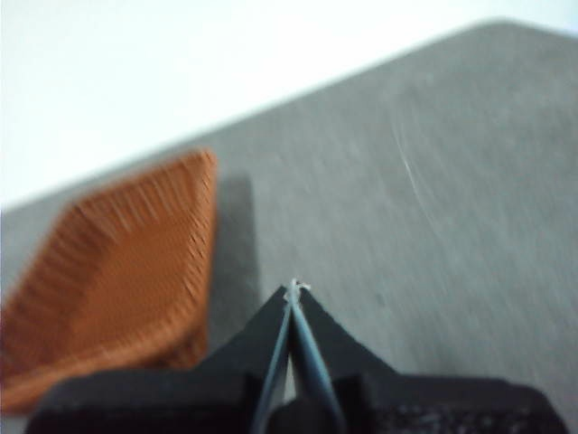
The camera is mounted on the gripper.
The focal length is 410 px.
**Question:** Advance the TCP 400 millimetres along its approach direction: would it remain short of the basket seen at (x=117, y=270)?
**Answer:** no

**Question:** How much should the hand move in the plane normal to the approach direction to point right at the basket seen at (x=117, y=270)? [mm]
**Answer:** left 193 millimetres; down 143 millimetres

